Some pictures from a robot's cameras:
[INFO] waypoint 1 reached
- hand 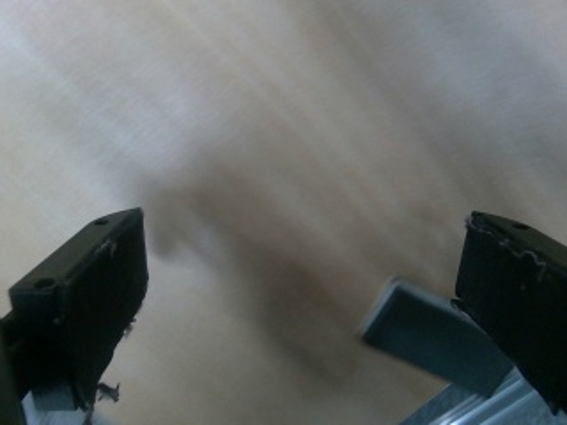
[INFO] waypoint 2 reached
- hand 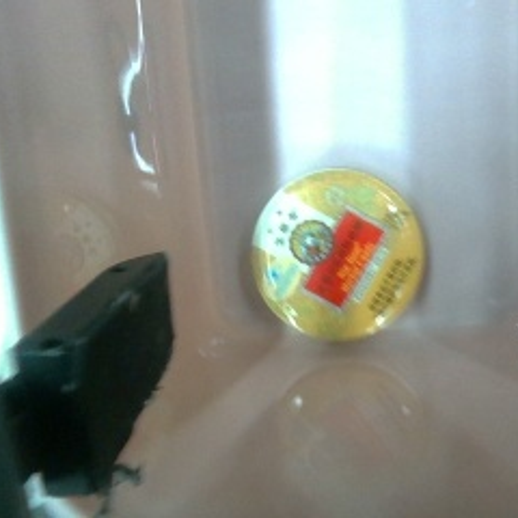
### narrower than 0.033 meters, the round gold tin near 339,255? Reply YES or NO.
NO

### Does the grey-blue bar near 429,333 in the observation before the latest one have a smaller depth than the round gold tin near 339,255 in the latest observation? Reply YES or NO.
YES

